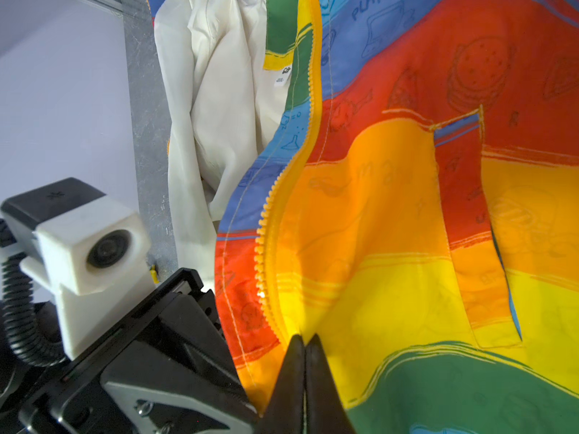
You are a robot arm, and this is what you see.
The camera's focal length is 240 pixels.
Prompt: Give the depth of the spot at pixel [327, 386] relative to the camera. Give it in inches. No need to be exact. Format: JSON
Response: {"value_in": 3}

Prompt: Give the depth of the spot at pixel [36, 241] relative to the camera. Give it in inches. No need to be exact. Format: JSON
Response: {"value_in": 4}

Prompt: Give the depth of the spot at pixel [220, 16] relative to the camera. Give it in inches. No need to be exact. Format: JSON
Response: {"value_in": 9}

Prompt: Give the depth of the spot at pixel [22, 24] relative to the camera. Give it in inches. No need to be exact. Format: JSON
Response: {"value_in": 20}

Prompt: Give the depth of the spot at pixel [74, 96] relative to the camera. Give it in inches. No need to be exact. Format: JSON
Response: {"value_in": 22}

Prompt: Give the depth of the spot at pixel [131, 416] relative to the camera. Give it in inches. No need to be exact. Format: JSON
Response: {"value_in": 5}

